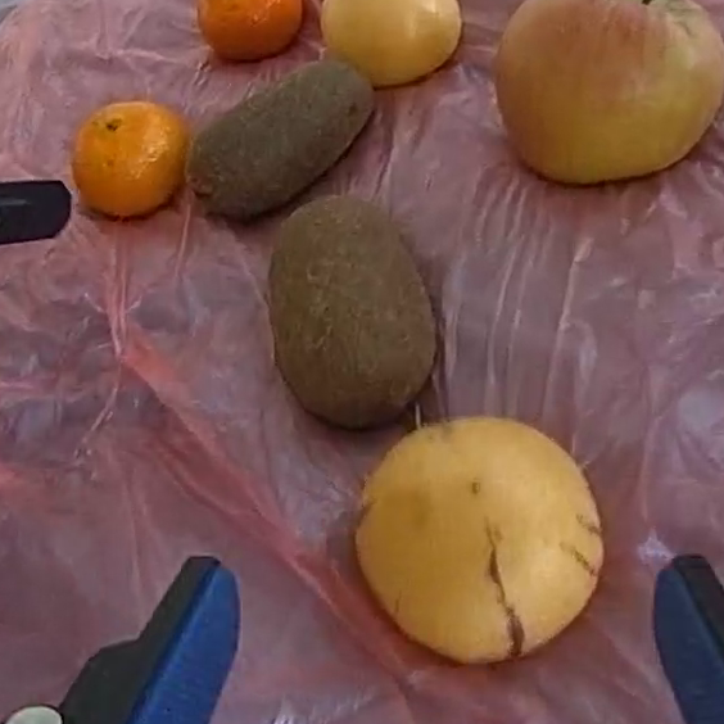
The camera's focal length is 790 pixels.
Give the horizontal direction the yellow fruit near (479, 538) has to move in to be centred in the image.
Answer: Left.
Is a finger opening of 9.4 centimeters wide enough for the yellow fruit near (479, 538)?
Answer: Yes.
